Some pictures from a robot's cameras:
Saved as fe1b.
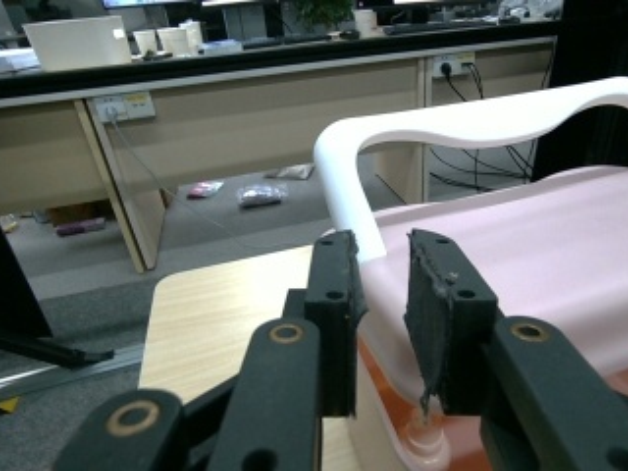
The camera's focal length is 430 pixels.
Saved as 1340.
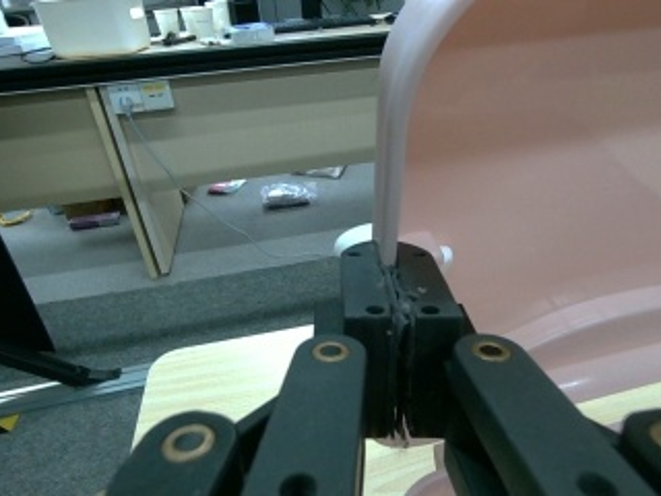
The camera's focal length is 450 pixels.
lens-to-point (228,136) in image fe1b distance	155 cm
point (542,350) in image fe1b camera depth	6 cm
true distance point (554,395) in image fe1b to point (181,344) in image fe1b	39 cm
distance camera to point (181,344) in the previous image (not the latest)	40 cm
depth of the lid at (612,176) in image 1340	18 cm
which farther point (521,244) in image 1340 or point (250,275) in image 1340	point (250,275) in image 1340
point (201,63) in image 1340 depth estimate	87 cm
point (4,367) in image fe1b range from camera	129 cm
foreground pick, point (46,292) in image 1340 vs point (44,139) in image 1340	point (44,139) in image 1340
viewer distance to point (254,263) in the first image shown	51 cm
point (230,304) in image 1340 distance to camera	146 cm
